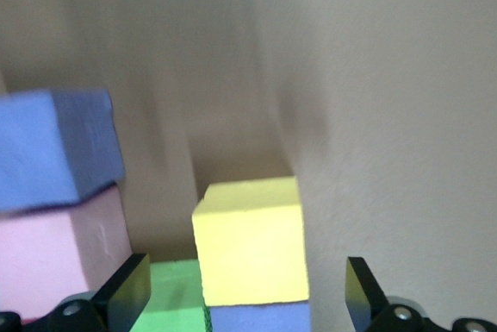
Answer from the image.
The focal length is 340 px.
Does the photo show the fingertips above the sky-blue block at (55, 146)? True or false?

false

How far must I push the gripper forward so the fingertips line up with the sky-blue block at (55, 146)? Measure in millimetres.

roughly 20 millimetres

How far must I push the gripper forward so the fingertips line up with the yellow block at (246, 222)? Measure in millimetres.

roughly 10 millimetres

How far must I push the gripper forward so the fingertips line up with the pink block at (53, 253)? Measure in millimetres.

roughly 25 millimetres

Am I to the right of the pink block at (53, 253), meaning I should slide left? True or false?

true

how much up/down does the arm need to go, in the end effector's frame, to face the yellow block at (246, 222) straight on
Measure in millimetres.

up: 23 millimetres

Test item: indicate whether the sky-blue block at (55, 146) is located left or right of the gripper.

left

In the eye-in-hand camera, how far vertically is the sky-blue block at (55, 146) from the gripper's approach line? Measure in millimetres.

up: 62 millimetres

